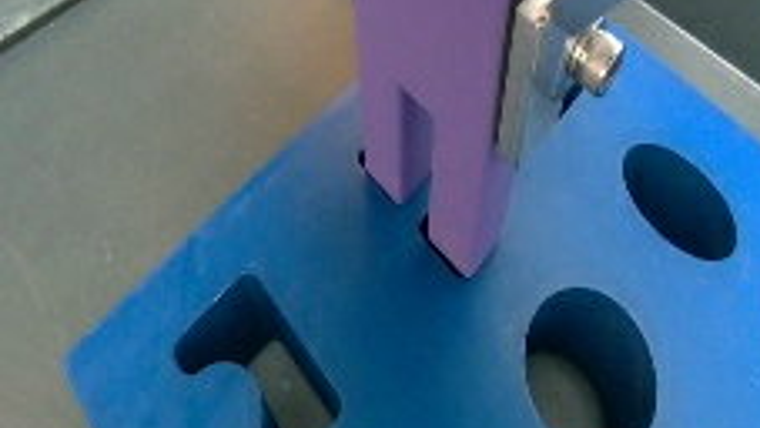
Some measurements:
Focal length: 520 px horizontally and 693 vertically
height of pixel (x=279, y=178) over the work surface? 4.9 cm
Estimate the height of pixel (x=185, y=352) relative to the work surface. 4.3 cm
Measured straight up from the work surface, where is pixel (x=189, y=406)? 5.0 cm
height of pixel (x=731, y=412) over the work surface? 4.9 cm
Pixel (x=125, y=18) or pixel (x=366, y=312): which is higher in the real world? pixel (x=366, y=312)
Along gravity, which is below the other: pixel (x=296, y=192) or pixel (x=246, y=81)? pixel (x=246, y=81)
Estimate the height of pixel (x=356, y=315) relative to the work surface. 5.0 cm
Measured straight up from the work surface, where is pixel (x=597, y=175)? 4.9 cm
